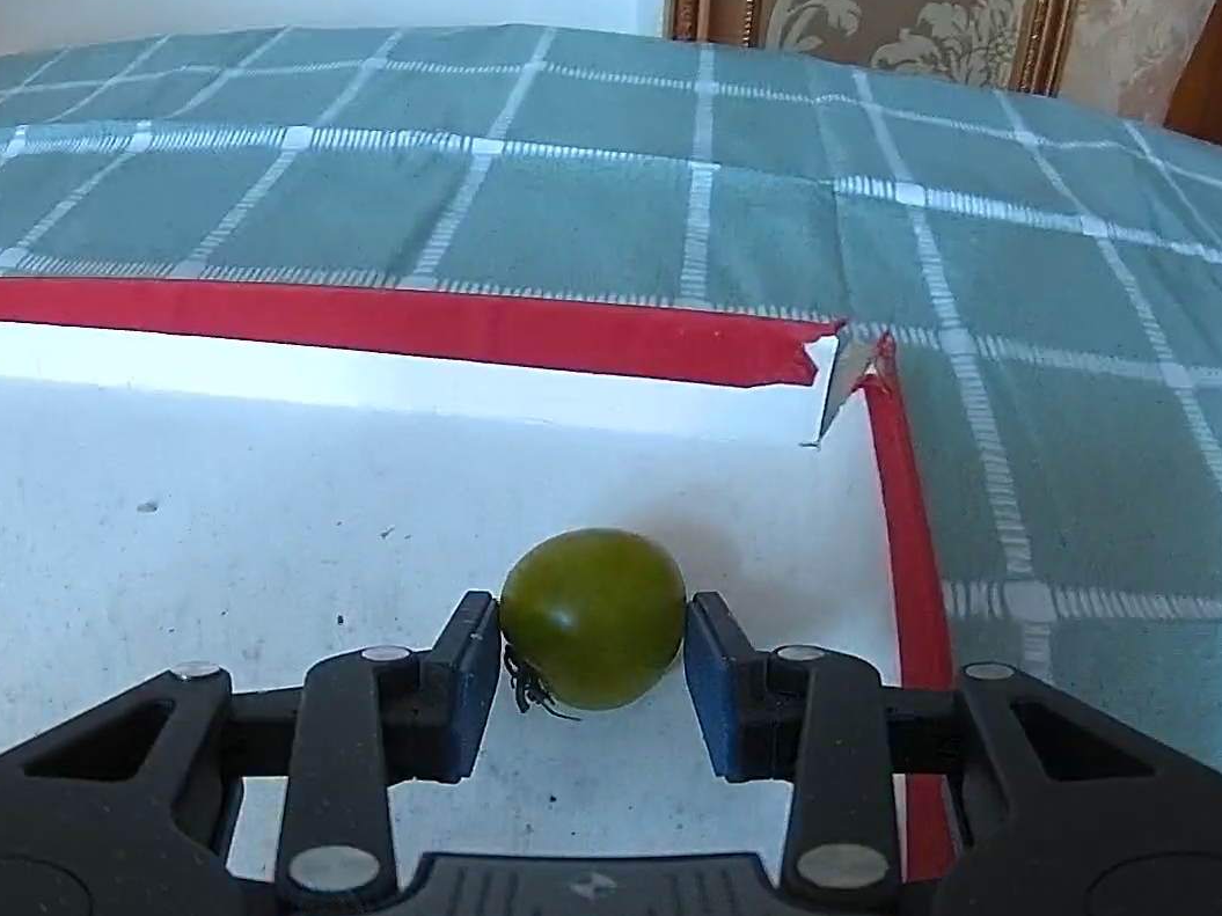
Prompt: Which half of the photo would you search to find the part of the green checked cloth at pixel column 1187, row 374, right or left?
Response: right

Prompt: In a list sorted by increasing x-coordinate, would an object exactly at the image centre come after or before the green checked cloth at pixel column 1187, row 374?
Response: before

